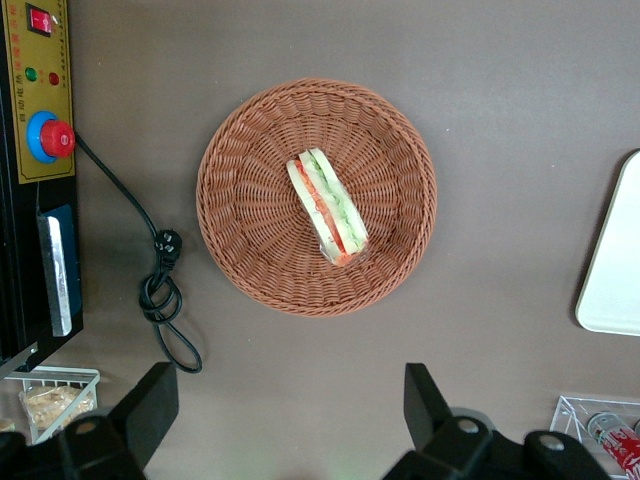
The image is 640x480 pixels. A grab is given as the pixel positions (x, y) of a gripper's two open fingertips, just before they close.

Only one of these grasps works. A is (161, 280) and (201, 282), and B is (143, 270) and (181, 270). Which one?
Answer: B

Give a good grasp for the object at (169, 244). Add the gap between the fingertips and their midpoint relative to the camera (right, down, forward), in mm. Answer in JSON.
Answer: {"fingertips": [[139, 270], [182, 276]], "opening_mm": 62, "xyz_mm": [-231, 41, 553]}

